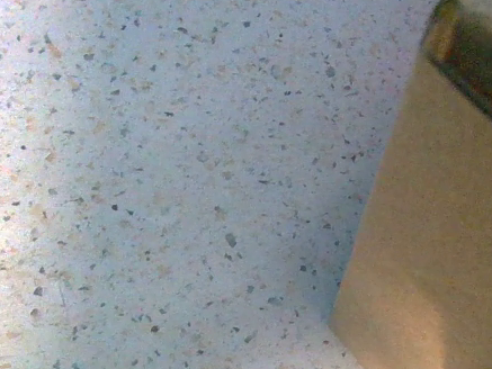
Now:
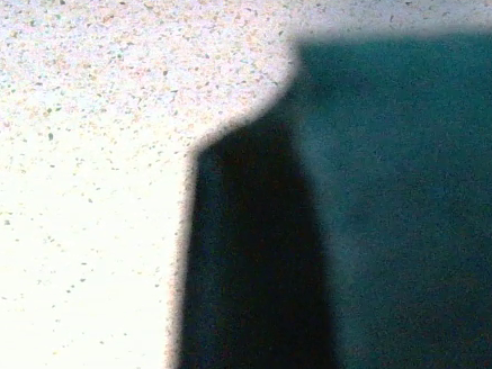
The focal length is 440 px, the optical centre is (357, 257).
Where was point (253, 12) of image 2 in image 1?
out of view
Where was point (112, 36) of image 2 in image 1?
out of view
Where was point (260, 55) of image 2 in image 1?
out of view
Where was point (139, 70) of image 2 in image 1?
out of view
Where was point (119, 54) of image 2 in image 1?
out of view
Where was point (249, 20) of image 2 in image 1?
out of view
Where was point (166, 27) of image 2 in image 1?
out of view
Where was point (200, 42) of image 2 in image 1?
out of view
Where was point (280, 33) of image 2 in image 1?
out of view
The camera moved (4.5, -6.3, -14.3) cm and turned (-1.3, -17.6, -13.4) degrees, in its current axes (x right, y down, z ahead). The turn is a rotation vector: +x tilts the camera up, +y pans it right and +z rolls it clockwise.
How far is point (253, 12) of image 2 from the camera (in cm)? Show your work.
Same point in image 1: out of view, so can't triangulate
Depth ≈ 33.5 cm
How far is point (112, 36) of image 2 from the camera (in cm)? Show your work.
Same point in image 1: out of view, so can't triangulate
Depth ≈ 32.9 cm
